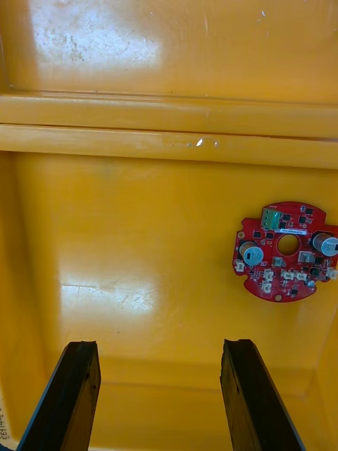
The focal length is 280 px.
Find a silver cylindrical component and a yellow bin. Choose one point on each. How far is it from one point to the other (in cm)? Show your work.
Silver cylindrical component: at (251, 254), depth: about 22.7 cm
Yellow bin: at (127, 170), depth: about 22.9 cm
Offset across the image: about 12.4 cm
Depth offset = 22.9 - 22.7 = 0.2 cm
Total distance = sqrt(offset across the image^2 + depth offset^2) = sqrt(12.4^2 + 0.2^2) = 12.4 cm
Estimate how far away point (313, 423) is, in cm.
29.1
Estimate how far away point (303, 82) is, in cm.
20.0
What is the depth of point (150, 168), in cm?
22.7
